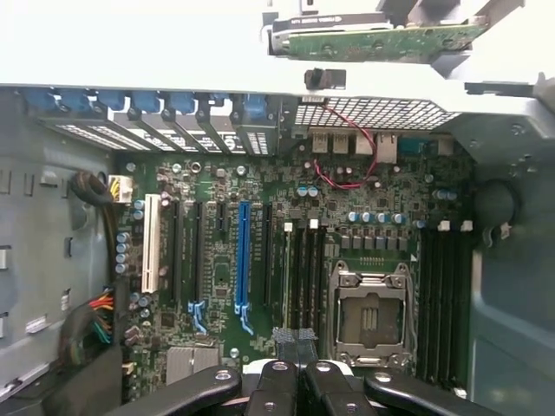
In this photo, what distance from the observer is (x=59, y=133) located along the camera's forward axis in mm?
237

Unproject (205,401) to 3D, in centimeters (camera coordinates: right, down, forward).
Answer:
(-1.7, 4.5, 8.1)

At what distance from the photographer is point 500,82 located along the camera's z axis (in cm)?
17.9

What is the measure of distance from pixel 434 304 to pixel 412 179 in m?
0.116

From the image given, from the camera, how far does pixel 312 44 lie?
27.4 cm

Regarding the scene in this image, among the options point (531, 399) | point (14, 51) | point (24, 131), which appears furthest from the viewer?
point (531, 399)

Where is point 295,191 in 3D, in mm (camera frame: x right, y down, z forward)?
(17, -19, 315)

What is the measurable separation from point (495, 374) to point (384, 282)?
0.112 meters

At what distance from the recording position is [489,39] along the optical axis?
0.254 meters

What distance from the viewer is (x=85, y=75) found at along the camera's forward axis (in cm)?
16.2

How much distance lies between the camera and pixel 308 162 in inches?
12.36

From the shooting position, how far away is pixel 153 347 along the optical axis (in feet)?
1.026

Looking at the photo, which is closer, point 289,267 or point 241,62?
point 241,62

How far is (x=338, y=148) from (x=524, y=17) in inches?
5.94

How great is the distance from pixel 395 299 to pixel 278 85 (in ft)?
0.759

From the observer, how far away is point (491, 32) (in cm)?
24.9

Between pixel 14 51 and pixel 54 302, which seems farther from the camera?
pixel 54 302

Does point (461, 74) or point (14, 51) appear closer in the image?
point (14, 51)

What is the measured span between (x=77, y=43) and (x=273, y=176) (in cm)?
18.5

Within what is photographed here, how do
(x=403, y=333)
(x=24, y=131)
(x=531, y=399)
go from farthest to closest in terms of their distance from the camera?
(x=403, y=333)
(x=531, y=399)
(x=24, y=131)

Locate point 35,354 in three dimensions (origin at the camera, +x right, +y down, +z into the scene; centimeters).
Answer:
(-15.8, 9.3, 22.2)

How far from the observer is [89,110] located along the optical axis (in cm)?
20.4

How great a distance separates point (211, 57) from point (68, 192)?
16.5cm
